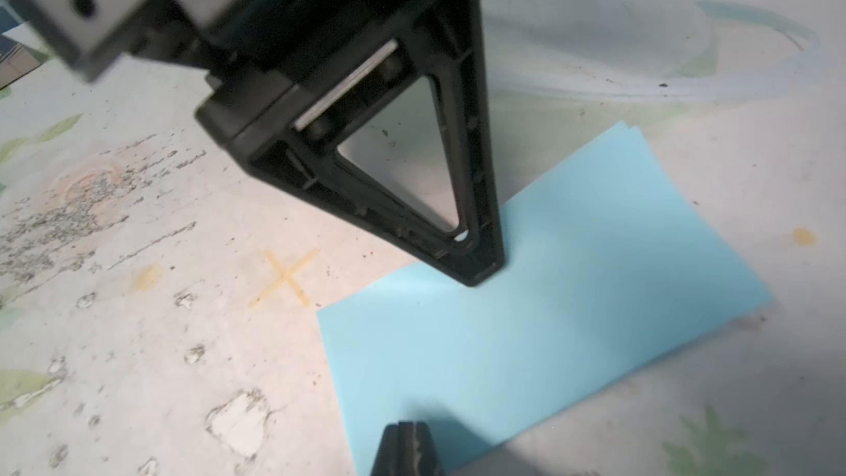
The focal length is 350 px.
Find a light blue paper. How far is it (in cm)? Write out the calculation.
Location: (567, 292)
Edge pixels: (338, 399), (697, 213)
Apparent span = sqrt((697 - 338)^2 + (399 - 213)^2) = 404 px
Real span ≈ 13.6 cm
Distance from the camera = focal length * real span / apparent span = 350 * 13.6 / 404 = 11.8 cm
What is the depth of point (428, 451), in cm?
8.2
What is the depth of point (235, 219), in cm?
15.7
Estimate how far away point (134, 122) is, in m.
0.214
